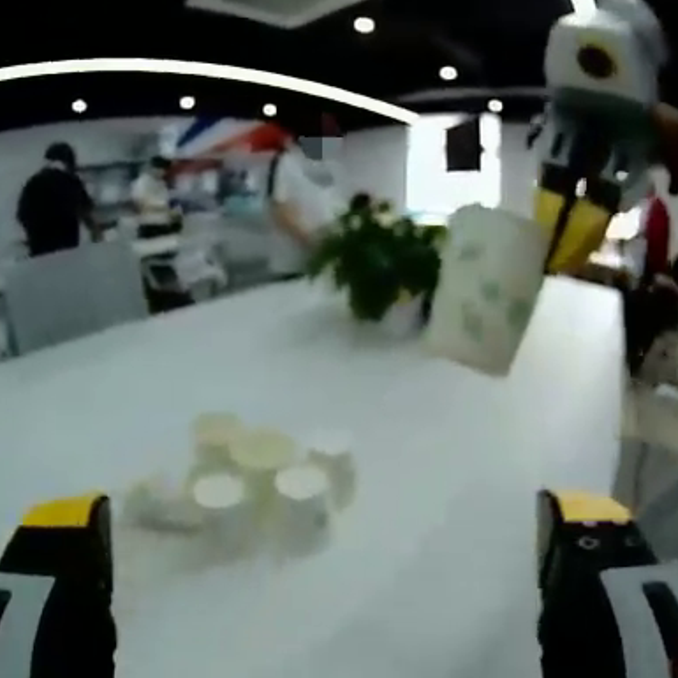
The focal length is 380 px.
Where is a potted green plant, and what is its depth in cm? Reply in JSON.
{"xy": [379, 259], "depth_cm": 76.2}
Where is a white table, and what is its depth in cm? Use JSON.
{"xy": [420, 574], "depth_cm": 31.3}
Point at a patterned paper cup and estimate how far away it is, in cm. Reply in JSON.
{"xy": [483, 286], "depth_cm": 17.5}
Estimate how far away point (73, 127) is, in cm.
345.7
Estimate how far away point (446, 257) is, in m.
0.192
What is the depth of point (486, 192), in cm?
446.8
